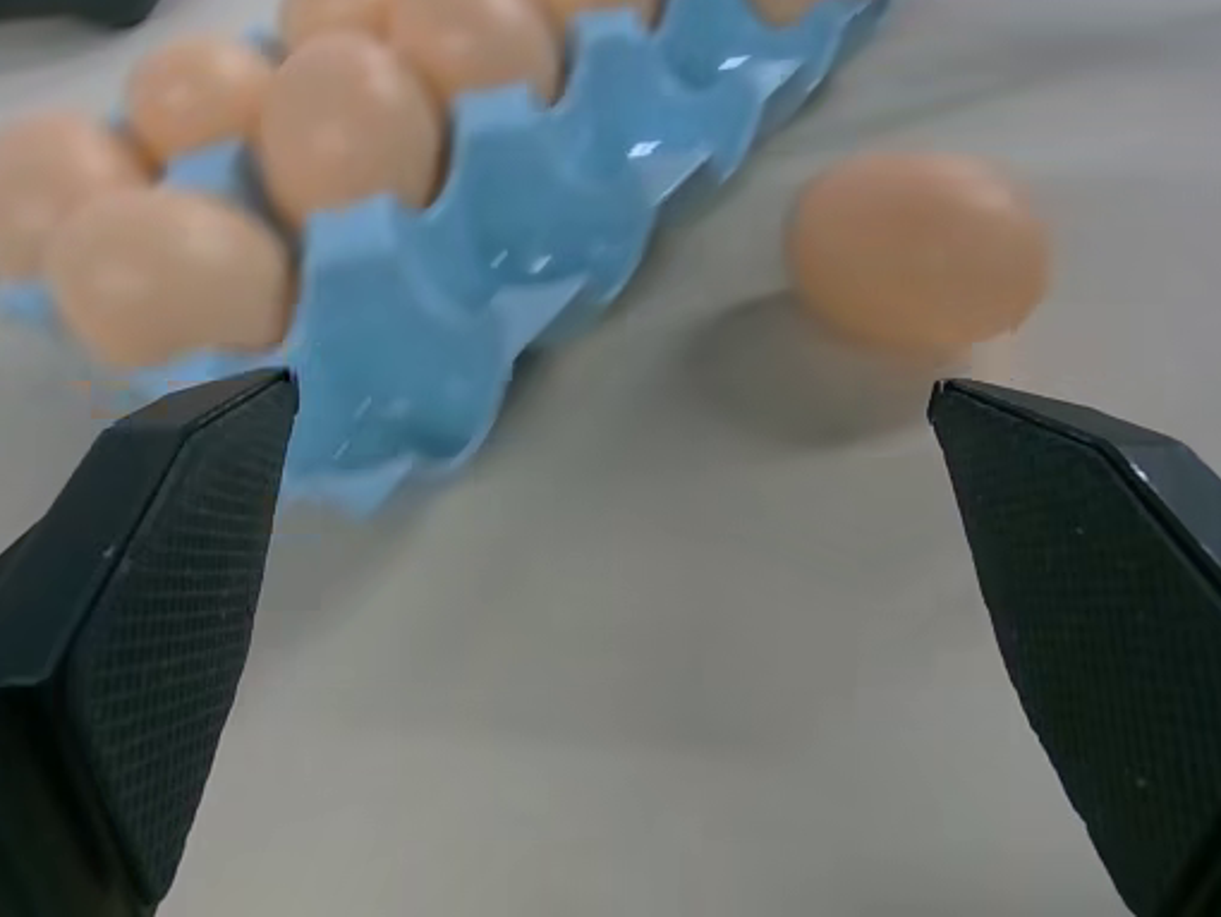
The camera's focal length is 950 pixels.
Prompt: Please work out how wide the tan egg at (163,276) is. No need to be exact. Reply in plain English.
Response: Best guess: 5 cm.

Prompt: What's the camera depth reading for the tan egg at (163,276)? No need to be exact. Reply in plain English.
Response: 17 cm.

